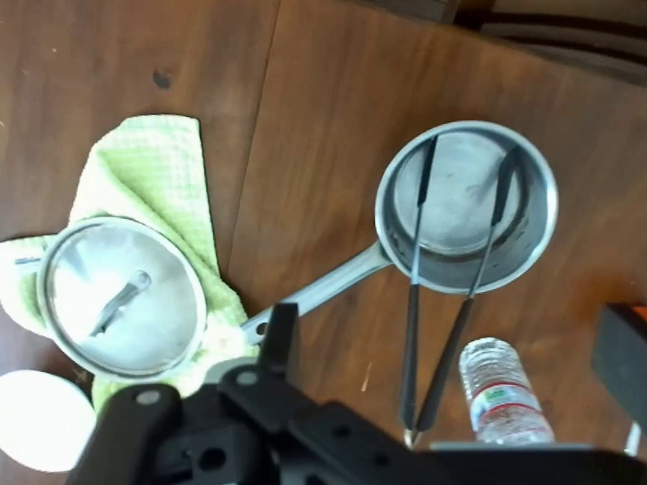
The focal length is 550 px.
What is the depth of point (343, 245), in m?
0.578
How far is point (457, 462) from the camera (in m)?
0.092
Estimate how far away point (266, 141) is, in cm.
54.7
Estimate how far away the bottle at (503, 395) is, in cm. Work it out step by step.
Physical size ~ 5.8 cm
Edge pixels: (470, 410), (528, 384)
Apparent size = sqrt((528 - 470)**2 + (410 - 384)**2) = 64 px
Depth = focal length * physical size / apparent size = 550 * 5.8 / 64 = 49.8 cm
